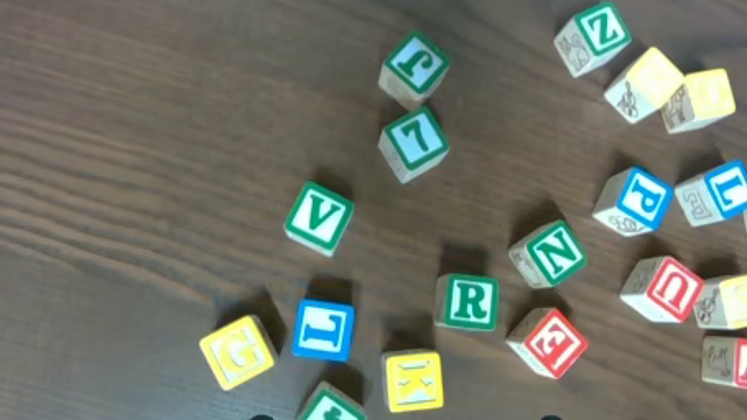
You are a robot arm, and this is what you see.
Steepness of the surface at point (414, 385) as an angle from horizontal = 1°
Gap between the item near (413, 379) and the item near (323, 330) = 1.8 cm
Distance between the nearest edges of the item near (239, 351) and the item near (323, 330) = 0.9 cm
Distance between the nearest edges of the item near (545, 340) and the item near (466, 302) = 1.8 cm
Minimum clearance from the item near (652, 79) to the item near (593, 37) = 1.1 cm
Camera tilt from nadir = 12°
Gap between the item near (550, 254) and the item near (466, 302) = 2.4 cm
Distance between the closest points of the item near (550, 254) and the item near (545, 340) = 1.3 cm
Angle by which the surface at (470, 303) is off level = 0°
